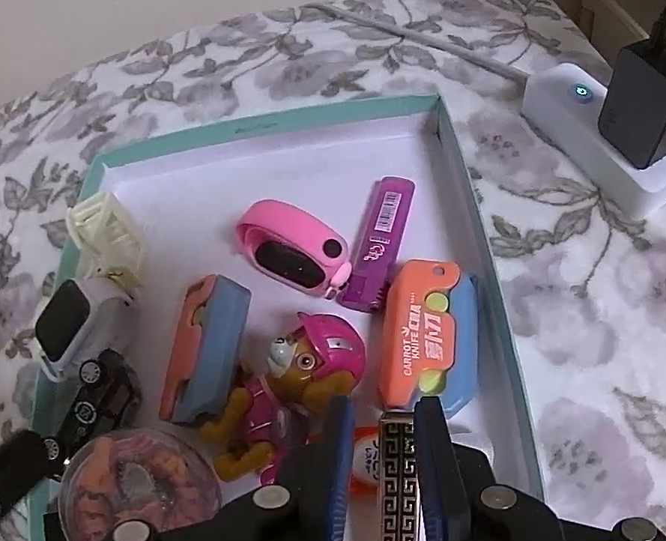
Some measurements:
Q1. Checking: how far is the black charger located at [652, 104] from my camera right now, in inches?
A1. 7.1 in

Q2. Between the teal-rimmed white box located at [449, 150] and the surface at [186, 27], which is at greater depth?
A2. the surface at [186, 27]

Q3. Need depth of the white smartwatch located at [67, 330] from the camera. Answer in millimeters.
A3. 193 mm

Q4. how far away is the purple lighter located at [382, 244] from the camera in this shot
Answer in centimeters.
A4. 23.1 cm

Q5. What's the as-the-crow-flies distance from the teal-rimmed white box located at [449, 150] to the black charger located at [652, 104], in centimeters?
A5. 12.0 cm

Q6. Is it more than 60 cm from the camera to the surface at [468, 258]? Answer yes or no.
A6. no

